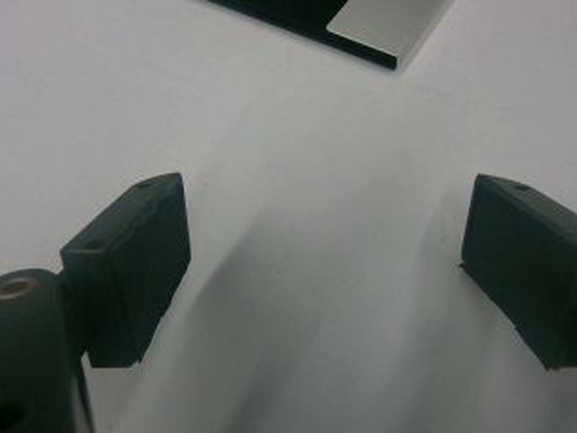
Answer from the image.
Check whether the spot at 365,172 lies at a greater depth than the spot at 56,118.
No.

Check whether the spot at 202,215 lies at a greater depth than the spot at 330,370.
Yes.

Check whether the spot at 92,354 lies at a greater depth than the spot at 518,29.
No.

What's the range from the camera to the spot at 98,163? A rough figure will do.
About 5 inches.

